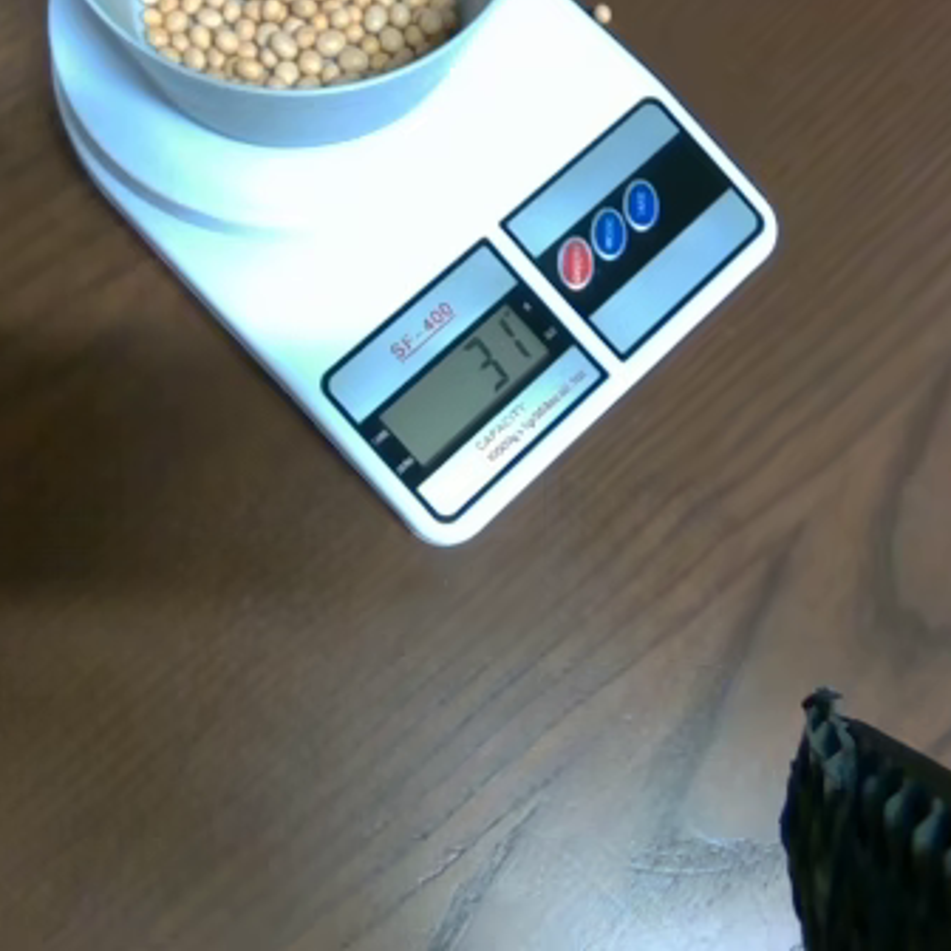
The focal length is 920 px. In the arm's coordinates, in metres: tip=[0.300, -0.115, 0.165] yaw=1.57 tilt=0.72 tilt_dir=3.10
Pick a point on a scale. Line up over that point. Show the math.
Scale: pixel (590, 358)
Spot straight below the gripper: (340, 714)
Error right in the image ~ 0.072 m
Error up in the image ~ 0.103 m
Image right, in the arm's axes = (cos(yaw), sin(yaw)) = (cos(1.57), sin(1.57)) = (0.001, 1.000)
Image up, in the arm's axes = (-sin(yaw), cos(yaw)) = (-1.000, 0.001)
Move = error right * image right + error up * image up = 0.072 * (0.001, 1.000) + 0.103 * (-1.000, 0.001) = (-0.103, 0.072) m
New position = tip + move = (0.300, -0.115) + (-0.103, 0.072) = (0.197, -0.043) m
Distance to move = sqrt((-0.103)**2 + 0.072**2) = 0.126 m
Lined up before moving (within 0.02 m)? 0.126 >= 0.02, so no
